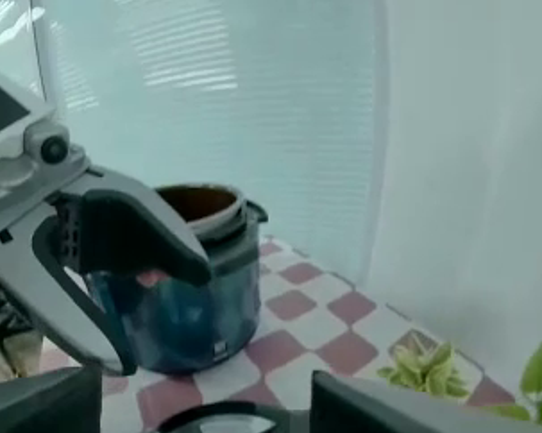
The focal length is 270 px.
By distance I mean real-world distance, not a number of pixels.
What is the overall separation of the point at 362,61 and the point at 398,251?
460mm

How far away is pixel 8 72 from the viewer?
705 millimetres

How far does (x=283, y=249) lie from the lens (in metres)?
0.68

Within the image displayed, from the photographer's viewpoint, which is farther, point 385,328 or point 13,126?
point 385,328

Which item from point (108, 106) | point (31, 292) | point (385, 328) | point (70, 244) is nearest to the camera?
point (31, 292)

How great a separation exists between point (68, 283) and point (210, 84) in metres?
0.68

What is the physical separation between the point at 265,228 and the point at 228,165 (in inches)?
8.14

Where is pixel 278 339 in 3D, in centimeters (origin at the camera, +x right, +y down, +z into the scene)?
(1.7, 18.8, 39.8)

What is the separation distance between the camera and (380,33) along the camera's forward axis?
1.831 ft

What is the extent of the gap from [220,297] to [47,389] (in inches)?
9.71

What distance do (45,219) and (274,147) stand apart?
0.63 metres

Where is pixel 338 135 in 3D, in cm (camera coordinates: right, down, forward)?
(16.7, -19.6, 66.5)

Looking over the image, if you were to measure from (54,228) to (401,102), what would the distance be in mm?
683

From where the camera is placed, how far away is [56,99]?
2.391 ft

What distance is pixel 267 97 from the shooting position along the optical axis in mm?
660

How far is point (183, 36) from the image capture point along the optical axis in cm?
62.5

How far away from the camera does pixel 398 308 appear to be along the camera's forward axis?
0.74 meters

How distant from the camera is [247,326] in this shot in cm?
34.3

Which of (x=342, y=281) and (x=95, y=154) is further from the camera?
(x=95, y=154)

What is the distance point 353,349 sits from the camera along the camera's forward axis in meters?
0.38

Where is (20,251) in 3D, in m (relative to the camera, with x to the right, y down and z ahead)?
(-0.116, 0.014, 0.092)

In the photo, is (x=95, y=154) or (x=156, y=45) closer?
(x=156, y=45)

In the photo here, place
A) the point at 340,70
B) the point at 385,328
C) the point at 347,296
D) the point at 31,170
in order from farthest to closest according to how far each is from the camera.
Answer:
the point at 340,70, the point at 347,296, the point at 385,328, the point at 31,170
